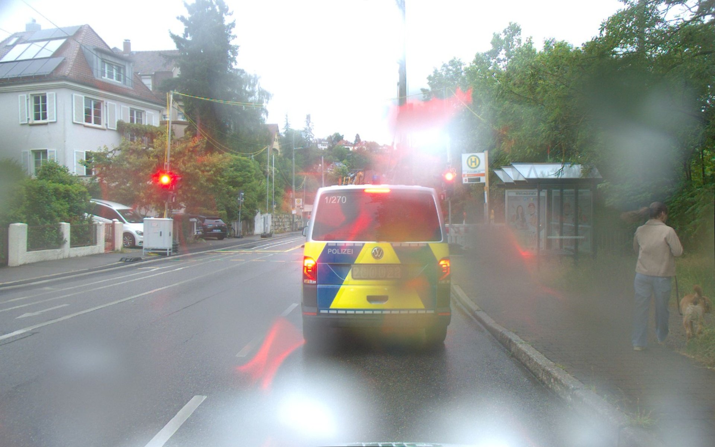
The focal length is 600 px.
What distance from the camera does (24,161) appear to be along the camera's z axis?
113ft

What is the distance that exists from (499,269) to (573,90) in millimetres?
5230

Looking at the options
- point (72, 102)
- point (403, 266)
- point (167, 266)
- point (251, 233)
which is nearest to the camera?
point (403, 266)

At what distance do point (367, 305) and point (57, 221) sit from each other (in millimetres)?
15904

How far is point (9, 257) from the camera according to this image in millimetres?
17105

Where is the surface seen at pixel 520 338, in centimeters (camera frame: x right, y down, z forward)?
(192, 138, 738)

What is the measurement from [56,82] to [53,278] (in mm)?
22526

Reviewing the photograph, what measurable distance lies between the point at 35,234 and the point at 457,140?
22168 millimetres

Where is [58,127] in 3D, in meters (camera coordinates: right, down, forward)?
(-17.09, -4.93, 33.68)

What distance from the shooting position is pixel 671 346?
6.68m

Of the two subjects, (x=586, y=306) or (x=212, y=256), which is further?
(x=212, y=256)

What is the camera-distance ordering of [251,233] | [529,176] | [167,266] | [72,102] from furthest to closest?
1. [251,233]
2. [72,102]
3. [167,266]
4. [529,176]

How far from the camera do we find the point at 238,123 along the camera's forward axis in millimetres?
50860

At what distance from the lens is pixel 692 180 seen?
18.1 meters

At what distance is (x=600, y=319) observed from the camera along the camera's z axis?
8.68 meters

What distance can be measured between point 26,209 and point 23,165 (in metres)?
19.1

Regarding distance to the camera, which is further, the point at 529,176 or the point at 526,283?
the point at 529,176

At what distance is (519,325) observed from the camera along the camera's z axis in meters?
8.54

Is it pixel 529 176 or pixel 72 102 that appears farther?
pixel 72 102

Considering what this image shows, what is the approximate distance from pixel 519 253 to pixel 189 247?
16704 millimetres

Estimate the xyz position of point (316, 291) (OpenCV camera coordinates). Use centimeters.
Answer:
(-54, 80, 700)

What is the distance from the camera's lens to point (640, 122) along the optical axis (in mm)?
13335

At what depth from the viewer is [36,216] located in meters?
18.6
